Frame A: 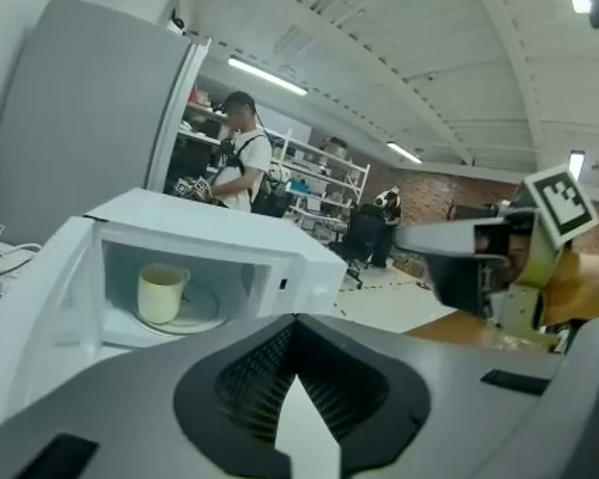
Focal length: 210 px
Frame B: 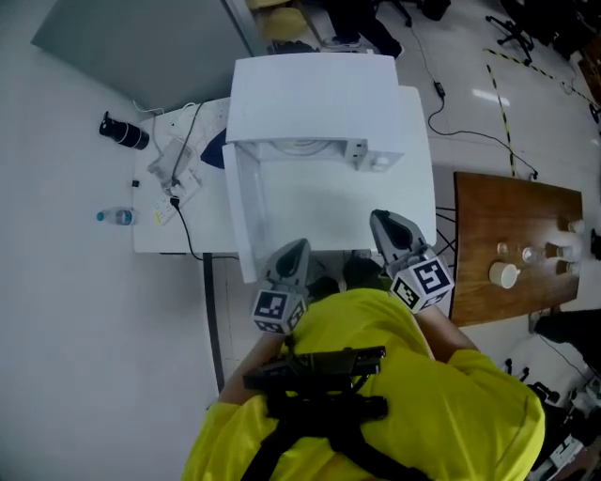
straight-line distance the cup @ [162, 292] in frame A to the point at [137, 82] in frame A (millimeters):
584
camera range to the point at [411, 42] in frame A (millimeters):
1466
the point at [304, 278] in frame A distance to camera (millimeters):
379
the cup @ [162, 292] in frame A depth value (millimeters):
355
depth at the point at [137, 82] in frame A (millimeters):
416
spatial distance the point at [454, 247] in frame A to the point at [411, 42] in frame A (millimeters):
2602
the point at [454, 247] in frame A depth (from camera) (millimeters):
162
